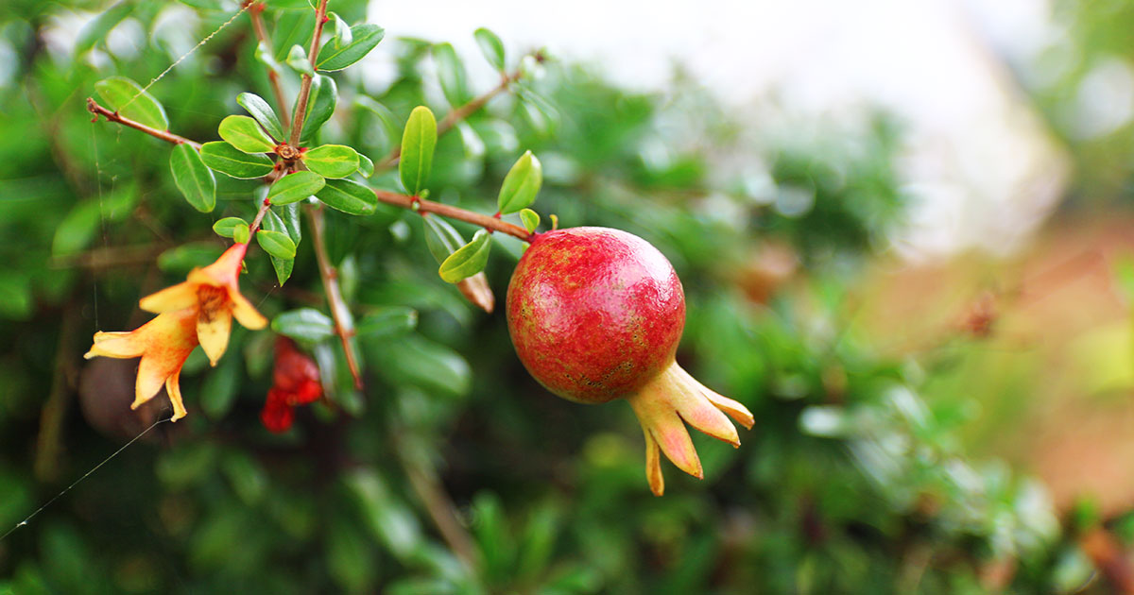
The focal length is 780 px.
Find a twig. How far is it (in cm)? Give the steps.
Pixel: (333, 293)
Edge pixels: (310, 206), (359, 387)
Size in pixels = √((359 − 310)² + (387 − 206)²) = 188 px
Real size ≈ 4.9 cm
Depth = focal length × real size / size in pixels = 780 × 4.9 / 188 = 20.3 cm
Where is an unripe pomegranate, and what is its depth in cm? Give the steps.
Pixel: (613, 338)
Edge pixels: (534, 238), (702, 476)
Size in pixels = √((702 − 534)² + (476 − 238)²) = 291 px
Real size ≈ 6.1 cm
Depth = focal length × real size / size in pixels = 780 × 6.1 / 291 = 16.4 cm
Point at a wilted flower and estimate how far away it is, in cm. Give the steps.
Pixel: (182, 328)
Edge pixels: (132, 404), (246, 250)
Size in pixels = √((246 − 132)² + (404 − 250)²) = 192 px
Real size ≈ 3.7 cm
Depth = focal length × real size / size in pixels = 780 × 3.7 / 192 = 15.0 cm
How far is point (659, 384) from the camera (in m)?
0.171
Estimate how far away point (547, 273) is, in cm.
16.4
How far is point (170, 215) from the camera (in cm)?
27.5
